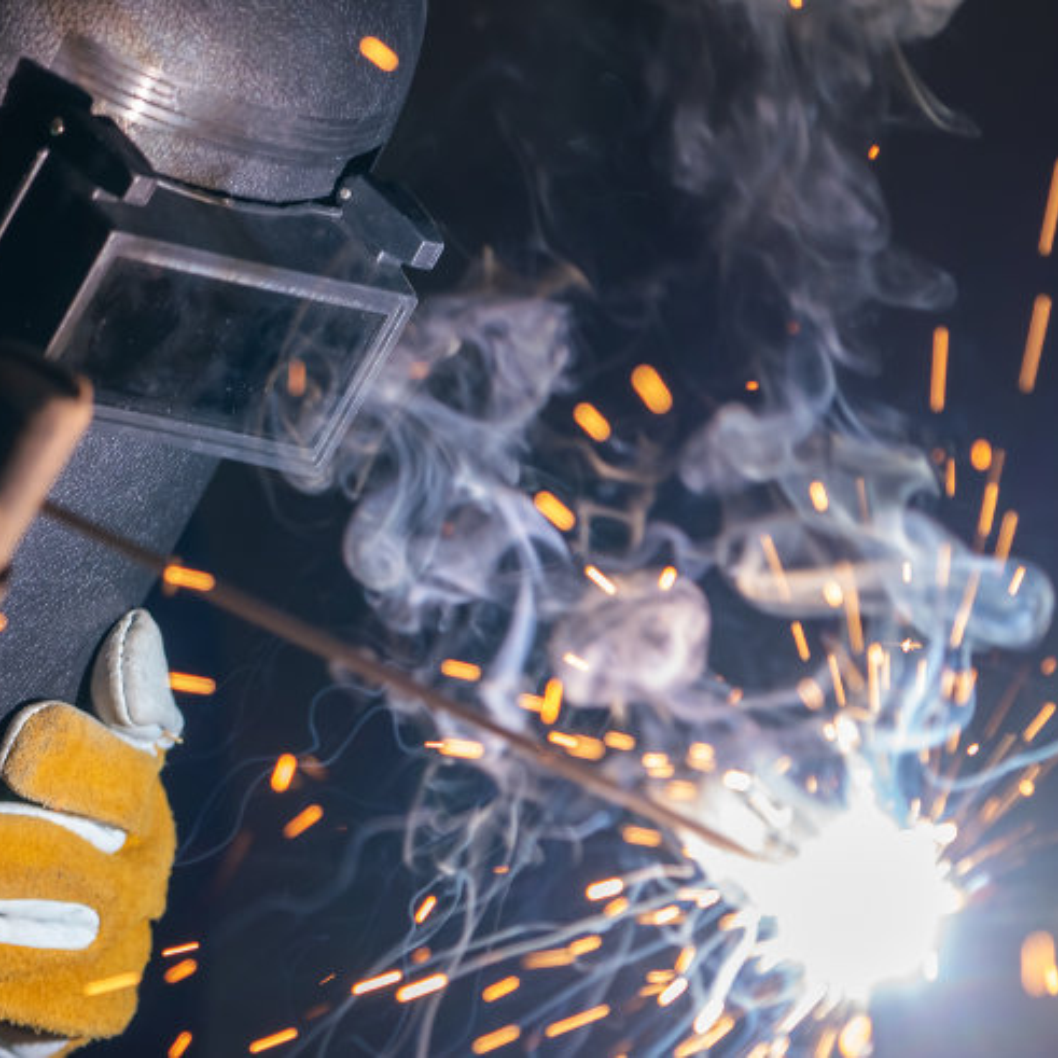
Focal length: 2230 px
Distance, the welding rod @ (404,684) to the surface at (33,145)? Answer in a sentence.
The estimated distance from the surface at (33,145) to the welding rod @ (404,684) is 20.6 cm.
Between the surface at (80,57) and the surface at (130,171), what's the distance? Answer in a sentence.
The segment joining the surface at (80,57) and the surface at (130,171) has a length of 4.4 cm.
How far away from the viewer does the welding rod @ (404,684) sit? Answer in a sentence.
The welding rod @ (404,684) appears at a camera distance of 61.3 cm.
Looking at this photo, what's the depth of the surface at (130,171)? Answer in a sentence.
The picture puts the surface at (130,171) at a depth of 67.5 cm.
